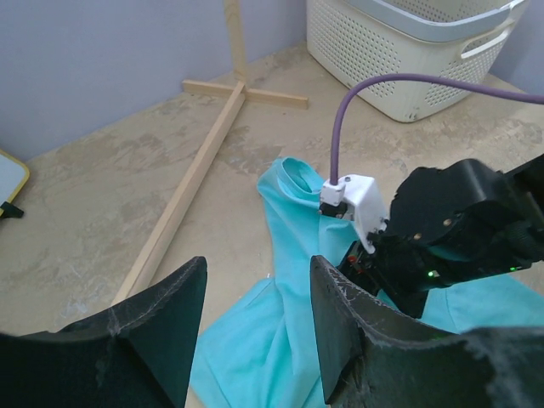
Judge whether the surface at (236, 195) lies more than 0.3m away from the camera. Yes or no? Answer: Yes.
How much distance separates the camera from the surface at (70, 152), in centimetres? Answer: The surface at (70, 152) sits about 62.9cm away.
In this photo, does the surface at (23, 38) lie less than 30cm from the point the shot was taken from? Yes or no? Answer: No.
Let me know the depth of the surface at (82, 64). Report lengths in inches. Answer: Looks like 22.8in.
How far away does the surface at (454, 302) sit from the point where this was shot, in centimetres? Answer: I'd say 42.8cm.
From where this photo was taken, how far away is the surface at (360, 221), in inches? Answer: It's 12.1in away.
